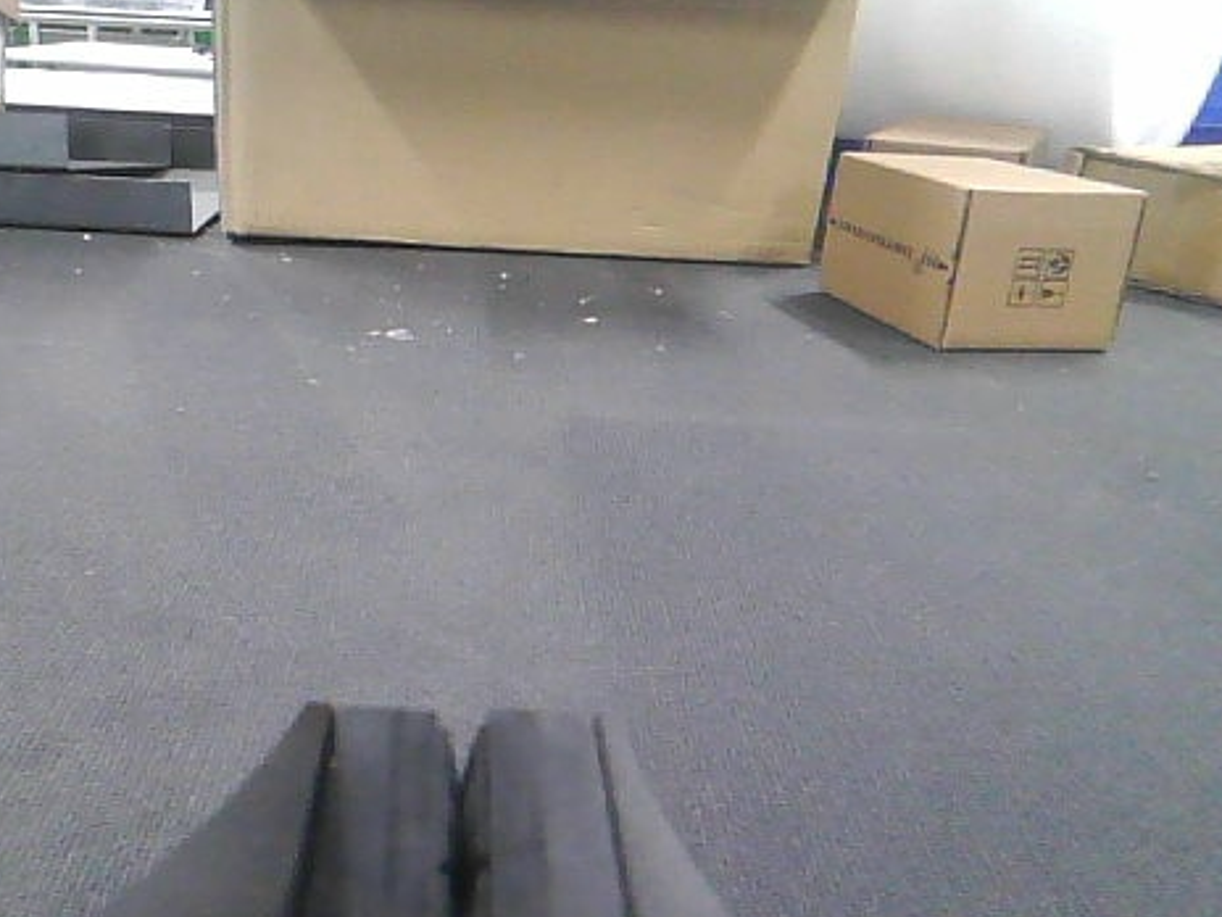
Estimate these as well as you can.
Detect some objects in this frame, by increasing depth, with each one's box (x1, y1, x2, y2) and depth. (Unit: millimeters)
1. small brown cardboard box: [822, 153, 1146, 350]; 760 mm
2. small brown cardboard box: [864, 119, 1046, 163]; 976 mm

